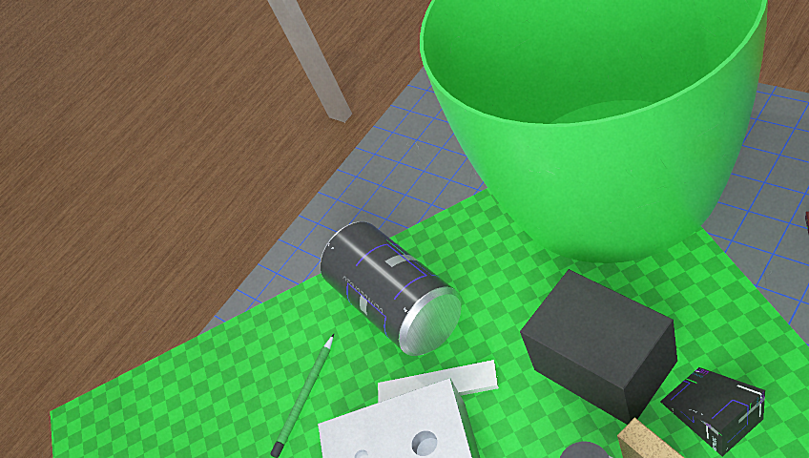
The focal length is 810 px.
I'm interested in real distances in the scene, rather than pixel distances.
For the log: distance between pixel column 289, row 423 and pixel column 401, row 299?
5.7in.
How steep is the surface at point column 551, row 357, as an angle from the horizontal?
90 deg.
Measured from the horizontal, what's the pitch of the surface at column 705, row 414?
38 deg.
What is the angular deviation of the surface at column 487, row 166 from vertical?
6 deg.
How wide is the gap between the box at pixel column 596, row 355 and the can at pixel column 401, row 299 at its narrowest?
2.9in.
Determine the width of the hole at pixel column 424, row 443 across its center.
0.8in.
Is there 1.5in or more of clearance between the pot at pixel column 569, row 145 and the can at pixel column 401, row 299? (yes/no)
Yes.
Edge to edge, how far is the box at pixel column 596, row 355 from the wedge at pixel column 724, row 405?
0.2in.
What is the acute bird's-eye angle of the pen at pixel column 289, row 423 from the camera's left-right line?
67 deg.
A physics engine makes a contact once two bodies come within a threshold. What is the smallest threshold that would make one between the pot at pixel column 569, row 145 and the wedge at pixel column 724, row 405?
4.1in.
